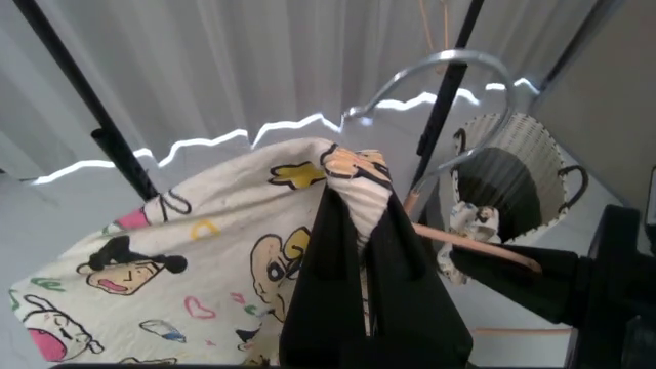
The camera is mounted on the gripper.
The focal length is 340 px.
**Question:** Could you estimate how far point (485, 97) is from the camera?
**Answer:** 178 cm.

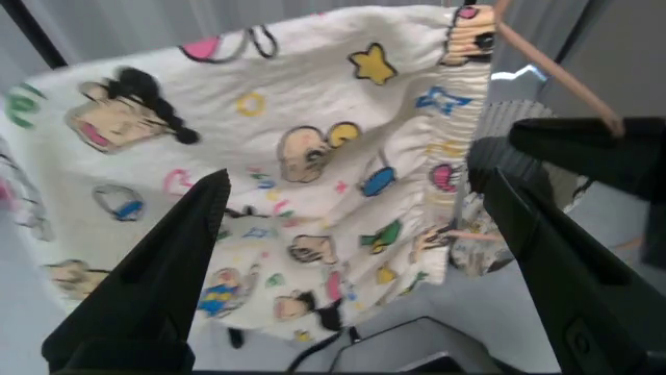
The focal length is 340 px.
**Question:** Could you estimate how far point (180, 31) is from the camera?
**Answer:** 111 cm.

